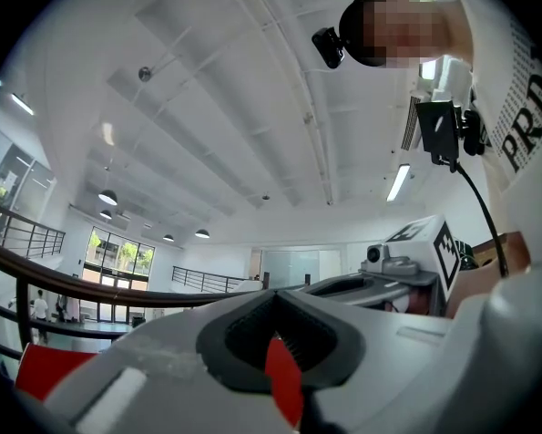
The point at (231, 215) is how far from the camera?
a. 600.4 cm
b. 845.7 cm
a
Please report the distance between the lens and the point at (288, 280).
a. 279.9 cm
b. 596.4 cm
b
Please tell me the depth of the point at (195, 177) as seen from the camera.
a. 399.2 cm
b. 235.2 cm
a
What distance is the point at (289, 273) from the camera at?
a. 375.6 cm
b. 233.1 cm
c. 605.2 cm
c
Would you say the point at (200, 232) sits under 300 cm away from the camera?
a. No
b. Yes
a
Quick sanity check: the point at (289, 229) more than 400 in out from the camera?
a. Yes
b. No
b
